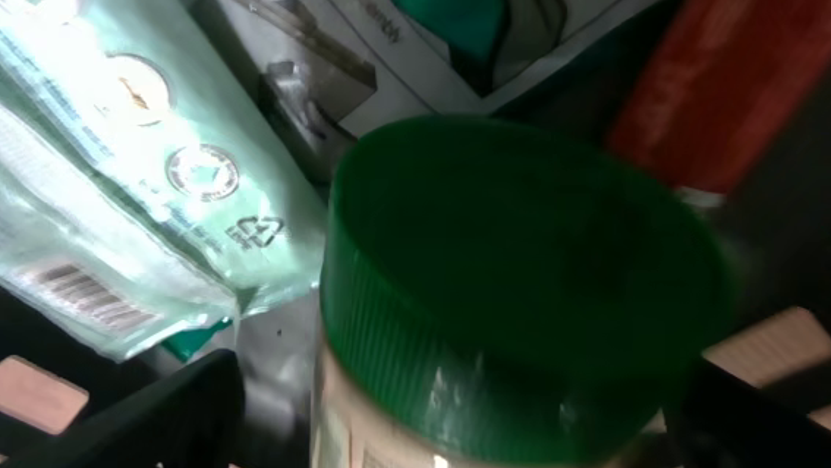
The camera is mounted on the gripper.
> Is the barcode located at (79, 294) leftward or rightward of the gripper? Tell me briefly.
Left, that's it.
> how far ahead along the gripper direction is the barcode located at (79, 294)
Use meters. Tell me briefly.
0.018 m or so.
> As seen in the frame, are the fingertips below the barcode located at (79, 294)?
Yes.
